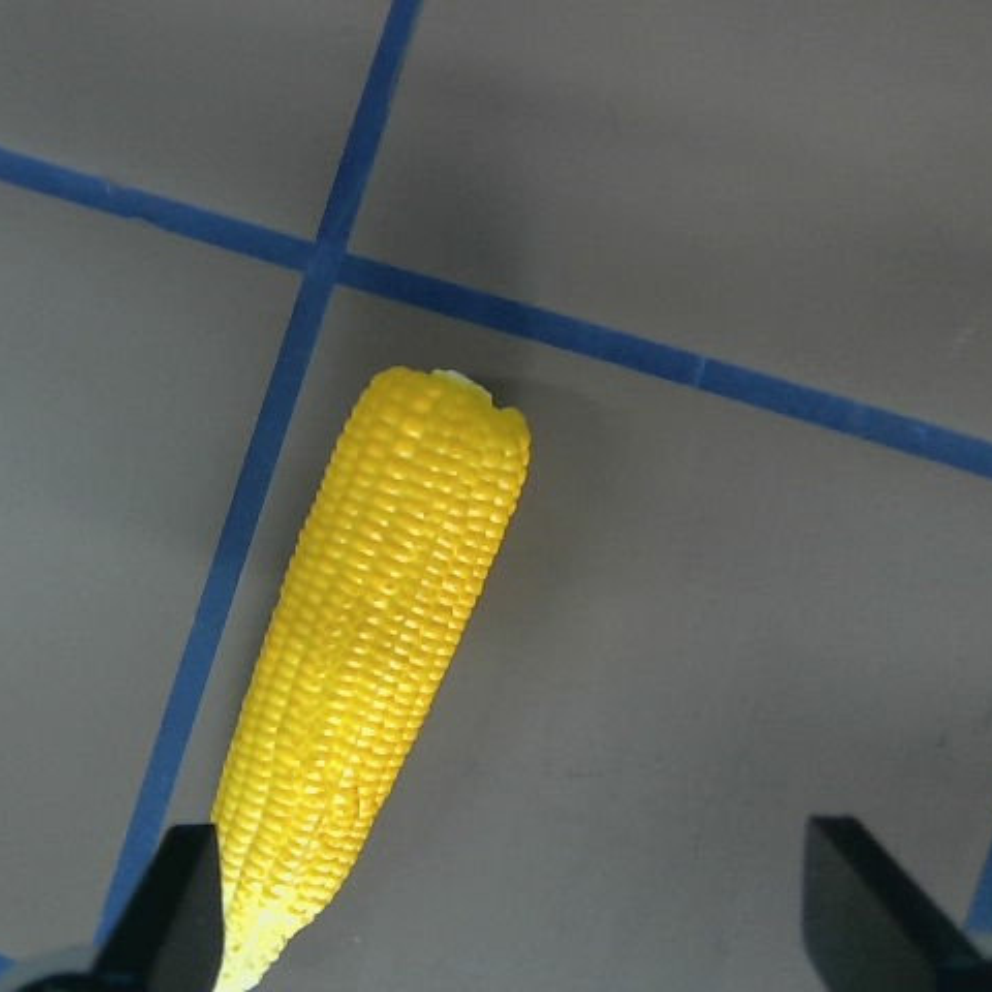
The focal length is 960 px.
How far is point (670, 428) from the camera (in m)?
0.279
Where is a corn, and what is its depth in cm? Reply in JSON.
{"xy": [404, 532], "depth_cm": 24.1}
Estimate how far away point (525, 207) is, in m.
0.285
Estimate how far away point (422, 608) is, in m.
0.244
